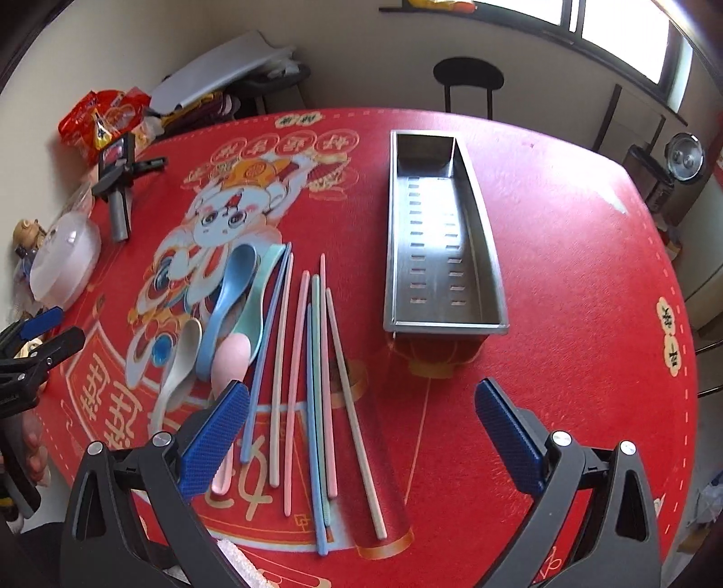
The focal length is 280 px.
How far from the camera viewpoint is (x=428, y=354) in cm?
23.0

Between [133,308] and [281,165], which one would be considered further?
[281,165]

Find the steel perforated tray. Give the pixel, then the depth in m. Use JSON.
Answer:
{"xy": [441, 235], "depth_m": 0.286}

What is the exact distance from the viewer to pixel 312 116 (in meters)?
0.458

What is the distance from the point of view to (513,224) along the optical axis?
0.945 ft

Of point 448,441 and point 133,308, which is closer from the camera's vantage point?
point 448,441

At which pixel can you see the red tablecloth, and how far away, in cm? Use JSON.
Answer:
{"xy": [565, 272], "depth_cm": 25.1}

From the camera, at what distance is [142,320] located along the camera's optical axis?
27.8 centimetres

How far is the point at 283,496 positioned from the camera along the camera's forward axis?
0.601ft

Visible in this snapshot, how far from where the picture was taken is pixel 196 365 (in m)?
0.231

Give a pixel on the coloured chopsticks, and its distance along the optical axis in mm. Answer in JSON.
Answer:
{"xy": [318, 371], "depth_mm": 228}

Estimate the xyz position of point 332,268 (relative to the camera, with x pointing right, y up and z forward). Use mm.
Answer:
(-27, 33, 281)

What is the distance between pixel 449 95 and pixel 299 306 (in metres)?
0.887

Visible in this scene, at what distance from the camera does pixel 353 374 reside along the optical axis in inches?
9.03

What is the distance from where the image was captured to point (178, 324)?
0.270 meters

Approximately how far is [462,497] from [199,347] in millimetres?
269

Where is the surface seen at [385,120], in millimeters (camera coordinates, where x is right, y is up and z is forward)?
(47, 325, 423)

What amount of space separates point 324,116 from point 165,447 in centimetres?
56.4

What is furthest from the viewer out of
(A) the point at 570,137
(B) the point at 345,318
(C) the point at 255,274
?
(A) the point at 570,137

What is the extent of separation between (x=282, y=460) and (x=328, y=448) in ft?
0.140
